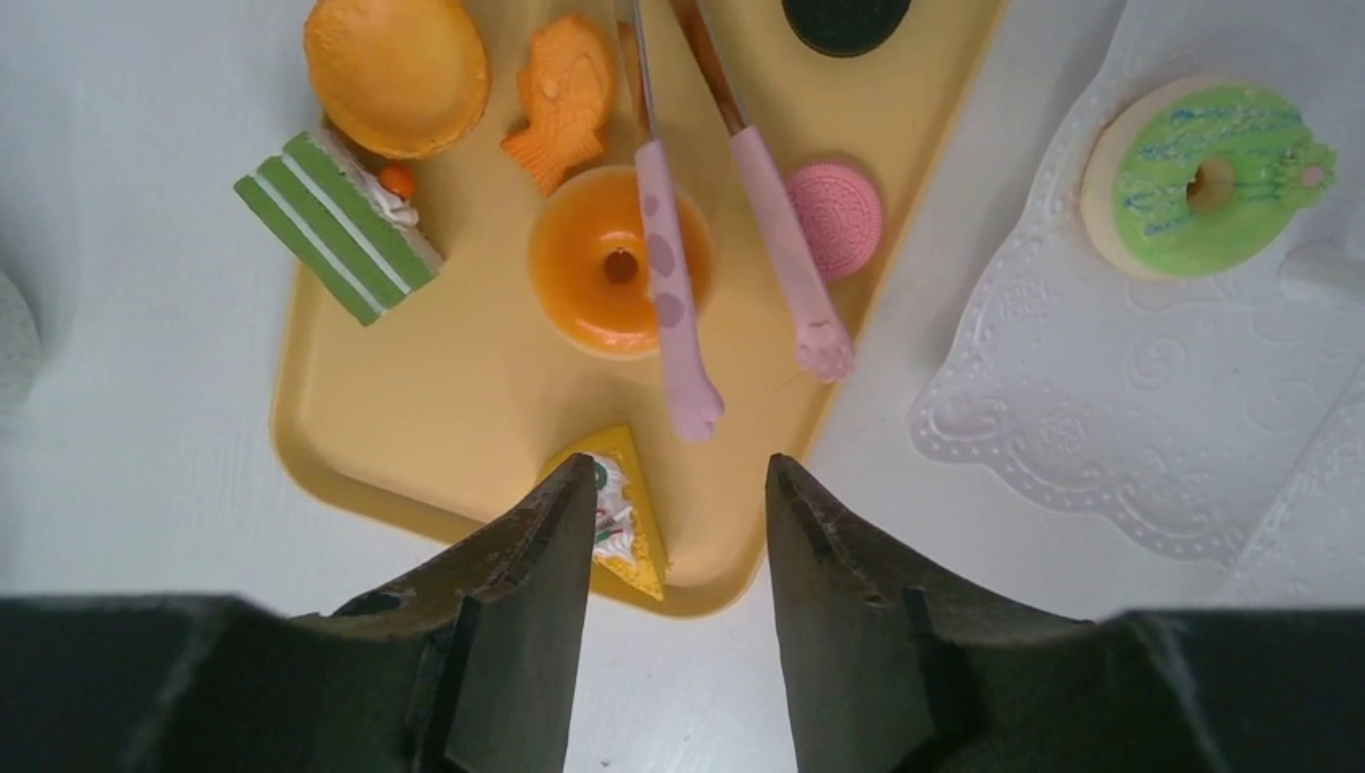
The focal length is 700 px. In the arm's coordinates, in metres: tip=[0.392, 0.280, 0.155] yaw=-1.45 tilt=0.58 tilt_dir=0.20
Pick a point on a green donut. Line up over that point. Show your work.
Green donut: pixel (1225, 168)
Spot straight below the gripper: (693, 371)
Offset right in the picture: about 0.180 m
Offset up in the picture: about 0.061 m
Picture right, in the arm's axes = (cos(yaw), sin(yaw)) = (cos(-1.45), sin(-1.45)) = (0.121, -0.993)
Picture up, in the arm's axes = (-sin(yaw), cos(yaw)) = (0.993, 0.121)
Move = offset right * picture right + offset up * picture up = 0.180 * (0.121, -0.993) + 0.061 * (0.993, 0.121) = (0.082, -0.171) m
New position = tip + move = (0.392, 0.280) + (0.082, -0.171) = (0.474, 0.109) m
Length of the move = sqrt(0.082^2 + (-0.171)^2) = 0.190 m
Lined up to begin with (within 0.02 m)? 0.190 >= 0.02, so no
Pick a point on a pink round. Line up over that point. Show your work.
Pink round: pixel (836, 200)
Spot straight below the gripper: (693, 371)
Offset right in the picture: about 0.052 m
Offset up in the picture: about 0.048 m
Picture right, in the arm's axes = (cos(yaw), sin(yaw)) = (cos(-1.45), sin(-1.45)) = (0.121, -0.993)
Picture up, in the arm's axes = (-sin(yaw), cos(yaw)) = (0.993, 0.121)
Move = offset right * picture right + offset up * picture up = 0.052 * (0.121, -0.993) + 0.048 * (0.993, 0.121) = (0.054, -0.046) m
New position = tip + move = (0.392, 0.280) + (0.054, -0.046) = (0.446, 0.234) m
Length of the move = sqrt(0.054^2 + (-0.046)^2) = 0.071 m
Lined up to begin with (within 0.02 m)? 0.071 >= 0.02, so no
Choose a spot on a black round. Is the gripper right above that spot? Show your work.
Black round: pixel (860, 33)
Spot straight below the gripper: (693, 371)
Offset right in the picture: about 0.056 m
Offset up in the picture: about 0.106 m
Picture right, in the arm's axes = (cos(yaw), sin(yaw)) = (cos(-1.45), sin(-1.45)) = (0.121, -0.993)
Picture up, in the arm's axes = (-sin(yaw), cos(yaw)) = (0.993, 0.121)
Move = offset right * picture right + offset up * picture up = 0.056 * (0.121, -0.993) + 0.106 * (0.993, 0.121) = (0.112, -0.043) m
New position = tip + move = (0.392, 0.280) + (0.112, -0.043) = (0.504, 0.237) m
Length of the move = sqrt(0.112^2 + (-0.043)^2) = 0.120 m
Lined up (within 0.02 m)? 0.120 >= 0.02, so no
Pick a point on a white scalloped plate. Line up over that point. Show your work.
White scalloped plate: pixel (1140, 395)
Spot straight below the gripper: (693, 371)
Offset right in the picture: about 0.184 m
Offset up in the picture: about -0.029 m
Picture right, in the arm's axes = (cos(yaw), sin(yaw)) = (cos(-1.45), sin(-1.45)) = (0.121, -0.993)
Picture up, in the arm's axes = (-sin(yaw), cos(yaw)) = (0.993, 0.121)
Move = offset right * picture right + offset up * picture up = 0.184 * (0.121, -0.993) + (-0.029) * (0.993, 0.121) = (-0.007, -0.186) m
New position = tip + move = (0.392, 0.280) + (-0.007, -0.186) = (0.385, 0.094) m
Length of the move = sqrt((-0.007)^2 + (-0.186)^2) = 0.186 m
Lined up to begin with (within 0.02 m)? 0.186 >= 0.02, so no
